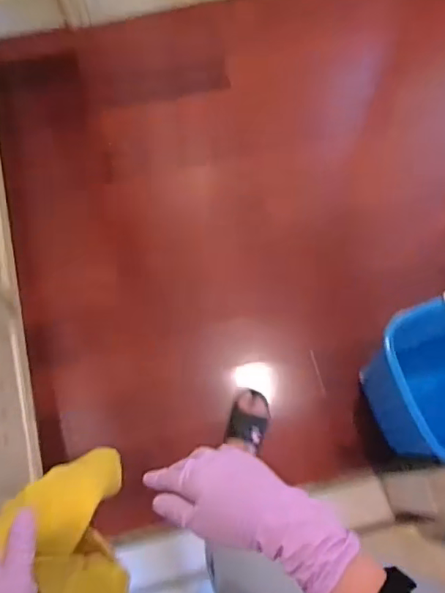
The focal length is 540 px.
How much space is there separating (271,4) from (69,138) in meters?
0.82

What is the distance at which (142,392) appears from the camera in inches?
59.55

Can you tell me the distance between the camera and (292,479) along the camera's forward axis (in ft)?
4.38

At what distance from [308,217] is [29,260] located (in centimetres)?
82.5

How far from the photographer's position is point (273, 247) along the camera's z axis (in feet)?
5.38

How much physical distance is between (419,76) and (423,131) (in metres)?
0.30

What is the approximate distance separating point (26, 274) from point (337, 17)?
4.546 ft

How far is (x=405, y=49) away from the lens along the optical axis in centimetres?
204.1

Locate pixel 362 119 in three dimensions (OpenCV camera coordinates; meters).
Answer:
(0.447, -0.562, 1.719)

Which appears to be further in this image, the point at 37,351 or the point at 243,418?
the point at 37,351

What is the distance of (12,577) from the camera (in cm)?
40.4

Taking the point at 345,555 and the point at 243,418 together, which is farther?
the point at 243,418

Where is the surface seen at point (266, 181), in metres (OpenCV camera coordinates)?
(0.137, -0.361, 1.697)

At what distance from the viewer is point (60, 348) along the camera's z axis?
147.4cm

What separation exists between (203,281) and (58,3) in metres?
0.96

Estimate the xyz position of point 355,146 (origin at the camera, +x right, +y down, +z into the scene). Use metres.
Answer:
(0.418, -0.469, 1.692)

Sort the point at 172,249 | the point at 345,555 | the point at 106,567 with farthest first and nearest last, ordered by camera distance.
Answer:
the point at 172,249
the point at 106,567
the point at 345,555

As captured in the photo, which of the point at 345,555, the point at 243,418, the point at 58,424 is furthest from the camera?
the point at 58,424

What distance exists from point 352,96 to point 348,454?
115.7 cm

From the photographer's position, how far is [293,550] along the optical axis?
0.38 metres

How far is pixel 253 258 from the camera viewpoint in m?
1.64

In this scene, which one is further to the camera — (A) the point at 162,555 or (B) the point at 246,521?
(A) the point at 162,555

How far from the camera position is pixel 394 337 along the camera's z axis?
42.00 inches
